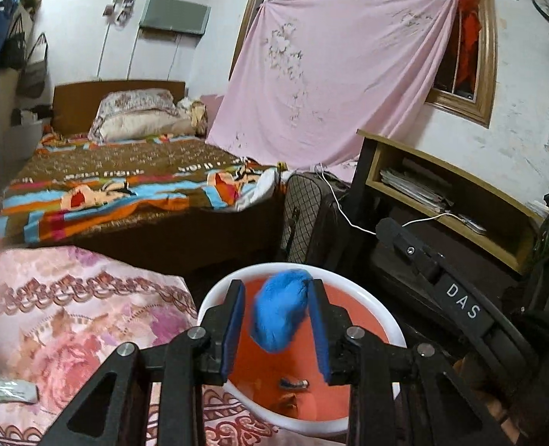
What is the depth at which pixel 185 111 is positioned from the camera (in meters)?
1.87

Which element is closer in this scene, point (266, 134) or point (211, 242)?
point (211, 242)

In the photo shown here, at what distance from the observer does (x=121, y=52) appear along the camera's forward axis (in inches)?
59.85

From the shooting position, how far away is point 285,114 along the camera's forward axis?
1280 millimetres

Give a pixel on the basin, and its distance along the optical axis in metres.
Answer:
(266, 383), 0.423 metres

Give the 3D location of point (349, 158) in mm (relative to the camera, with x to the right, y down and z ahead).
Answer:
(341, -295, 1017)

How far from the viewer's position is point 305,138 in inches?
47.34

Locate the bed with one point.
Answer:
(131, 176)

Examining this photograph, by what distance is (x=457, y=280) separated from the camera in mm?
78

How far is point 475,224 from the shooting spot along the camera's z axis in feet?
1.53

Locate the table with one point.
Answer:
[66, 311]

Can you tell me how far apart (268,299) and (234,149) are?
1.53m

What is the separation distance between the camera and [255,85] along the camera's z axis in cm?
140.7

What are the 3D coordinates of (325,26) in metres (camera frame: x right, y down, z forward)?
(0.282, -1.088, 0.962)

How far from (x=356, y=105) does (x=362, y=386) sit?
44.58 inches

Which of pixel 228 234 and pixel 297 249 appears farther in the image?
pixel 297 249

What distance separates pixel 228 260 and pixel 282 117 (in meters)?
0.90

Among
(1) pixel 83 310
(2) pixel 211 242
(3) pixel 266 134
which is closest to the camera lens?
(1) pixel 83 310

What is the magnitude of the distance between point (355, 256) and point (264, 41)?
1514mm

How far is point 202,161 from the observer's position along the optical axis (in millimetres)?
1197
